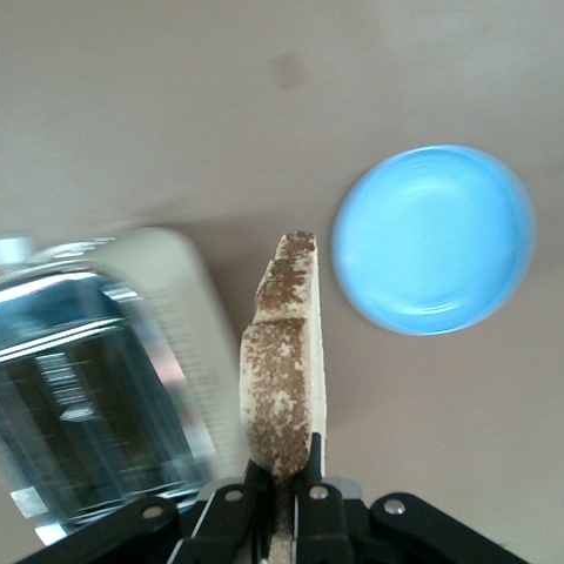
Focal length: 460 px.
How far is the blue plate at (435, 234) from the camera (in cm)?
49.0
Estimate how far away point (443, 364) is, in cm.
53.7
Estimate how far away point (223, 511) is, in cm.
11.1
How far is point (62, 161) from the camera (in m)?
0.458
